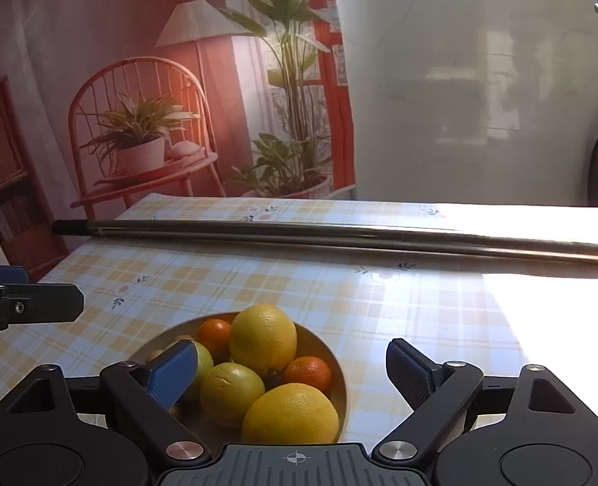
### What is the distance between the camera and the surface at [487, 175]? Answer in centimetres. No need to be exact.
135 cm

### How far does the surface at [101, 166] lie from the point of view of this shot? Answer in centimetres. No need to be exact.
90 cm

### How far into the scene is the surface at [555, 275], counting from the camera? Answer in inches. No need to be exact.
13 in

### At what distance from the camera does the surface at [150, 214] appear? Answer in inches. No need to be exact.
25 in

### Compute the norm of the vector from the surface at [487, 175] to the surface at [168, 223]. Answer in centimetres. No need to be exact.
131 cm

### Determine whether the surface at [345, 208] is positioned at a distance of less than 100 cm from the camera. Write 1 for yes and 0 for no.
1

